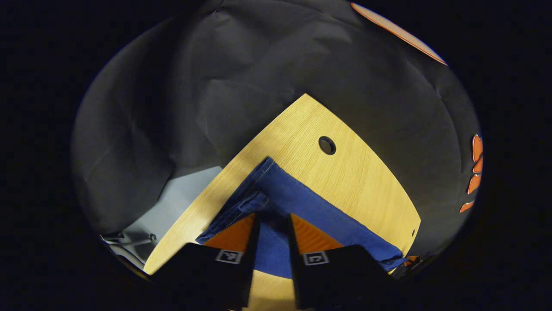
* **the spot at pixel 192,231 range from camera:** 17.5 centimetres.
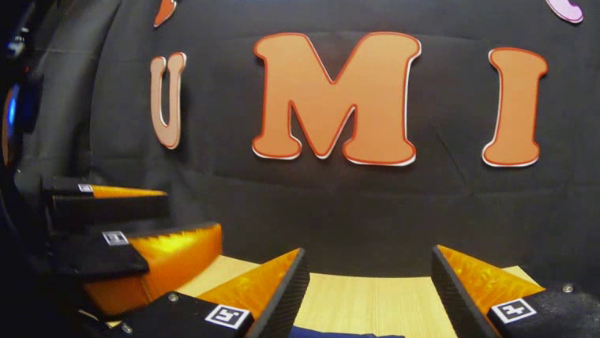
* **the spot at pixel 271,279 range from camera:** 12.0 centimetres.
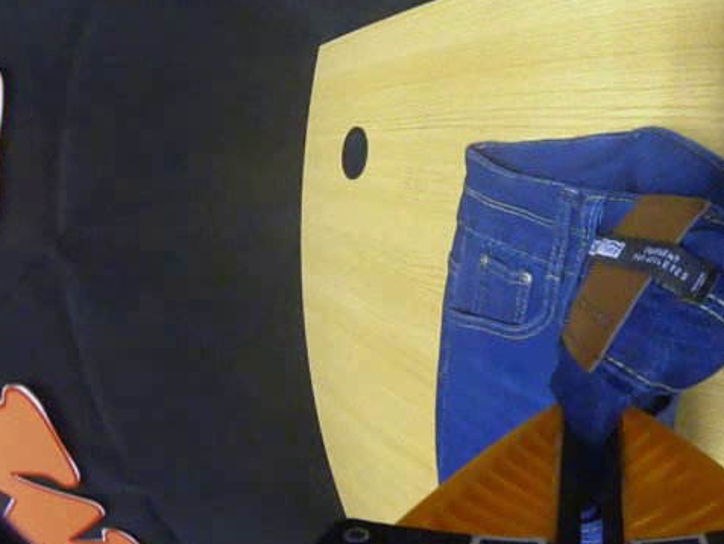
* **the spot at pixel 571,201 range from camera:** 23.9 centimetres.
